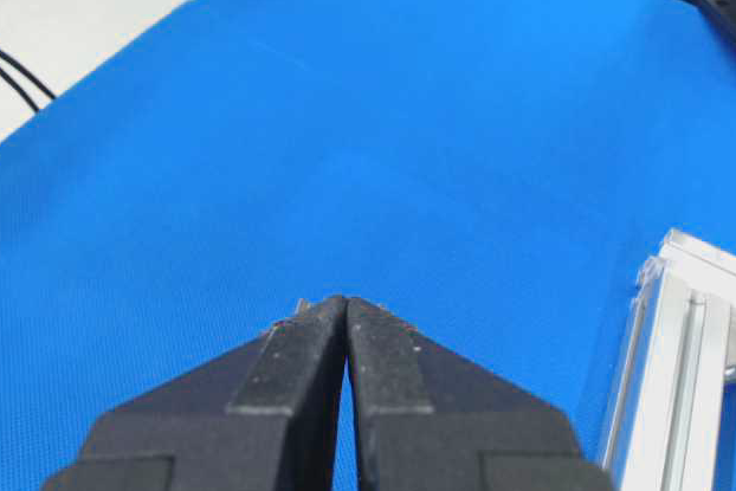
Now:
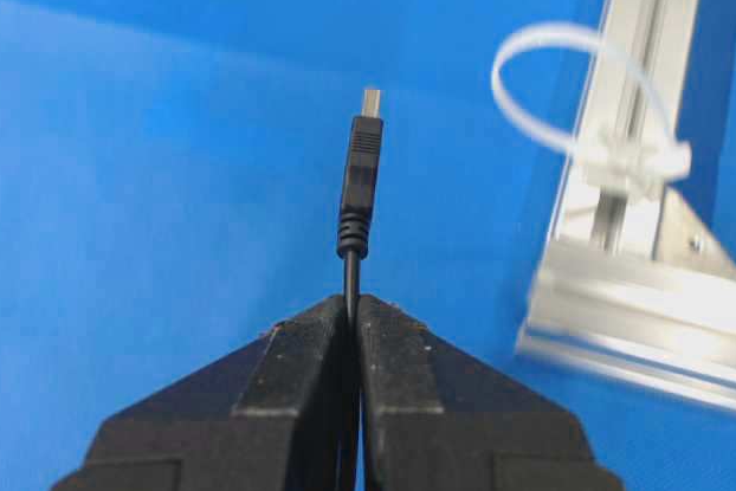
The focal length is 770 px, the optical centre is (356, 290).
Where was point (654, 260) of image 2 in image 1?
out of view
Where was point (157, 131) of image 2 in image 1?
out of view
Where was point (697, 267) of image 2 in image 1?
out of view
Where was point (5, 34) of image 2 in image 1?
out of view
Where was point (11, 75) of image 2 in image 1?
out of view
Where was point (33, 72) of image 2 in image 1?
out of view
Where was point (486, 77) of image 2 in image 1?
out of view
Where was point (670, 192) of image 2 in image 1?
out of view
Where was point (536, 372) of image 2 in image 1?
out of view
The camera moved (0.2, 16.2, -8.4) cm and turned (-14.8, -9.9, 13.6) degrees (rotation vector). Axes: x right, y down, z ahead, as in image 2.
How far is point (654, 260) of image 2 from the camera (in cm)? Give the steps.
In image 1: out of view, so can't triangulate
Depth by eye ≈ 22.6 cm
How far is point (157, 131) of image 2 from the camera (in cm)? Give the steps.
In image 1: out of view, so can't triangulate
Depth by eye ≈ 28.6 cm
